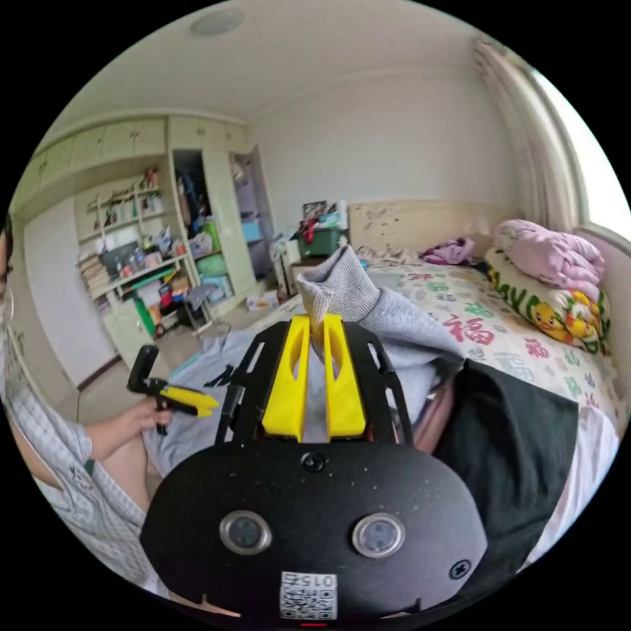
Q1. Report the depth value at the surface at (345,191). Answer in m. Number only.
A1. 2.10

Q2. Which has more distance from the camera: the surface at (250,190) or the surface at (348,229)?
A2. surface at (250,190)

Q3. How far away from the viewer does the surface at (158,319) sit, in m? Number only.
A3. 2.09

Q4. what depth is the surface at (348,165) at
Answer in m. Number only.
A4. 1.91

